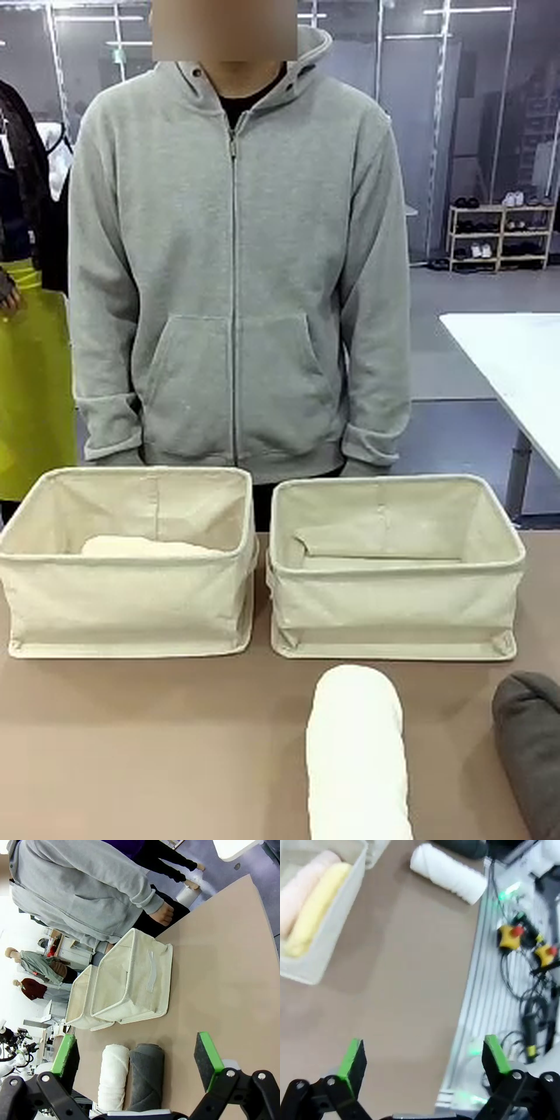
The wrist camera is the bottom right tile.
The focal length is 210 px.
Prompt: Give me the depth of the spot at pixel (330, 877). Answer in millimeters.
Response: The spot at pixel (330, 877) sits about 361 millimeters away.

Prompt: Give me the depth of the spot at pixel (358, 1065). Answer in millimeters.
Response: The spot at pixel (358, 1065) sits about 117 millimeters away.

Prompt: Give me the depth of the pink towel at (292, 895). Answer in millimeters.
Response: The pink towel at (292, 895) sits about 333 millimeters away.

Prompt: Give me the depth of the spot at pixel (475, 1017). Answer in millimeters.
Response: The spot at pixel (475, 1017) sits about 665 millimeters away.

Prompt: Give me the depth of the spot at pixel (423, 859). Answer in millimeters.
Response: The spot at pixel (423, 859) sits about 473 millimeters away.

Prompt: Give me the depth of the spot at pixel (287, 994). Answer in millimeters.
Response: The spot at pixel (287, 994) sits about 362 millimeters away.

